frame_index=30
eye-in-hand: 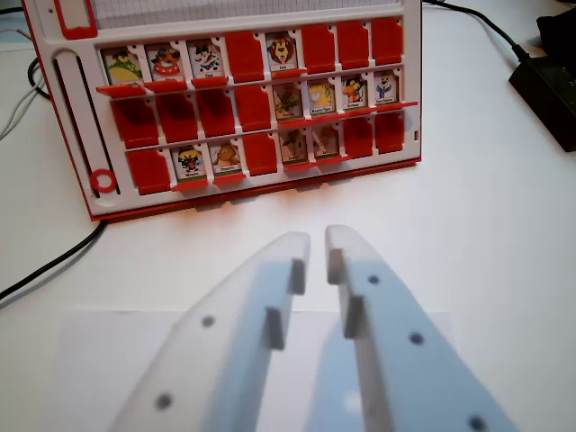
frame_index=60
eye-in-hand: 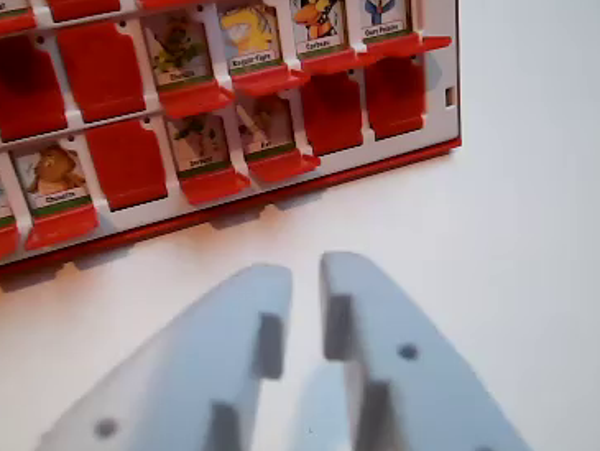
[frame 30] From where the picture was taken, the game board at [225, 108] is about 260 mm away.
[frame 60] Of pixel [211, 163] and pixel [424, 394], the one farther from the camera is pixel [211, 163].
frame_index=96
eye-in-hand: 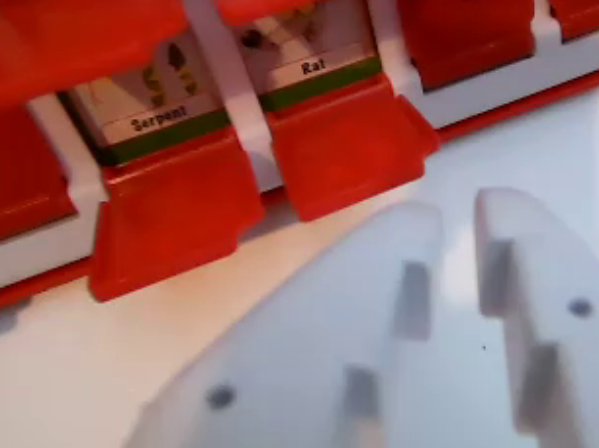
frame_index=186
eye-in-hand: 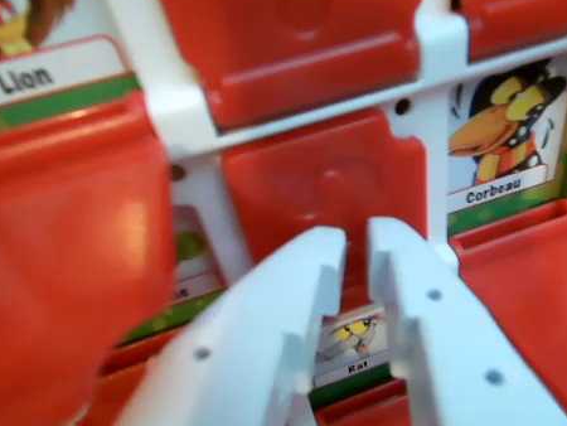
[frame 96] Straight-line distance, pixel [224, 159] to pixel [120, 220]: 21 mm.
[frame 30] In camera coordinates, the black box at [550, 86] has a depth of 339 mm.
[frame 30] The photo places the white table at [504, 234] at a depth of 281 mm.
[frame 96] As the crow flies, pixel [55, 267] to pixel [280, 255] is 43 mm.
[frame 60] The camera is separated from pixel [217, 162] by 255 mm.
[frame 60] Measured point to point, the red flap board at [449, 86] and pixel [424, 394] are 225 mm apart.
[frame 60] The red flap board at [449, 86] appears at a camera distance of 274 mm.
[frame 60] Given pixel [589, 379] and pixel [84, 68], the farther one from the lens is pixel [589, 379].
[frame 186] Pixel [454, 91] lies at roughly 63 mm from the camera.
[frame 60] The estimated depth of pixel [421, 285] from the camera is 263 mm.
